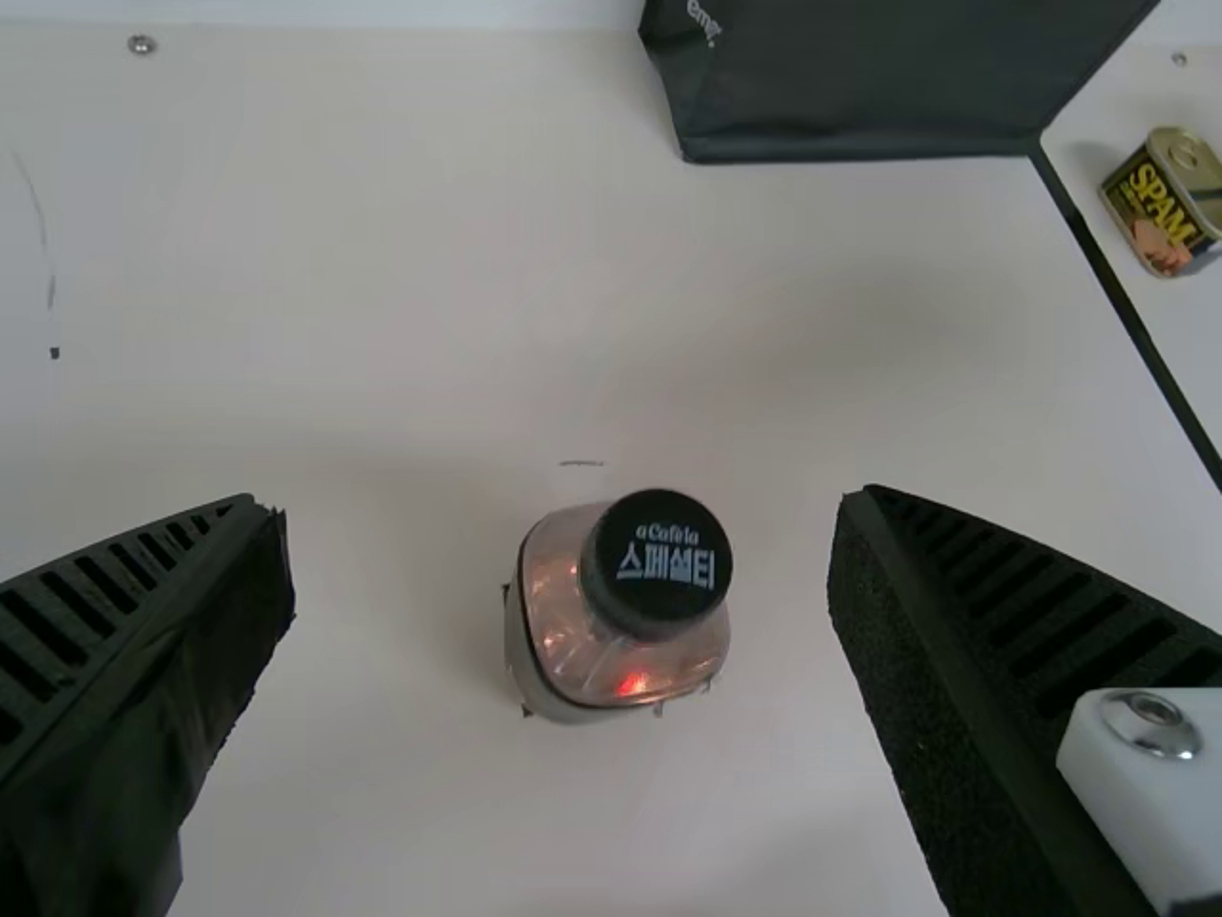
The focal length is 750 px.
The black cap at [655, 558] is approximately 1.5 in in width.
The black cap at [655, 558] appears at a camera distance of 7.7 in.
